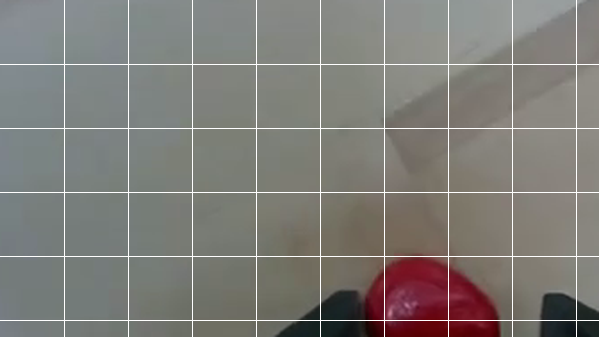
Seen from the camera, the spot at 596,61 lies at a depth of 11cm.
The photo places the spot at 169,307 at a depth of 11cm.
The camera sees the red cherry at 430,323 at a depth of 9cm.
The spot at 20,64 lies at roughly 10cm from the camera.
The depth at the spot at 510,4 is 11cm.
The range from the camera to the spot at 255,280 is 11cm.
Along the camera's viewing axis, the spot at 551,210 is 11cm out.
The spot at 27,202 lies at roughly 11cm from the camera.
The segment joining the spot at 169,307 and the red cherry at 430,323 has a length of 5cm.
